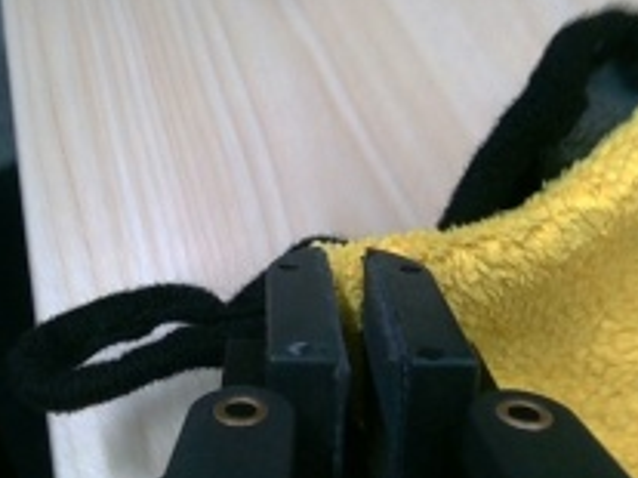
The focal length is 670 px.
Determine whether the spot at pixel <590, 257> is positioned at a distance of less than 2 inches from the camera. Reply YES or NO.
NO.
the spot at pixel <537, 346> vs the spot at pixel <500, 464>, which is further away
The farther one is the spot at pixel <537, 346>.
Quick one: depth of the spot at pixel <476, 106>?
Close to 6.6 inches.
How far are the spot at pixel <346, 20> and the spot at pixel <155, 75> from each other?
Somewhere around 2.2 inches.
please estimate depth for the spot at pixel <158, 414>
It's roughly 4.5 inches from the lens.
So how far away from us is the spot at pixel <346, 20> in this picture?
Roughly 7.4 inches.
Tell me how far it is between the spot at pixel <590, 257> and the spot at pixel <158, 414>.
approx 2.9 inches
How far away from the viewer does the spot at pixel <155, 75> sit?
Somewhere near 7.1 inches.
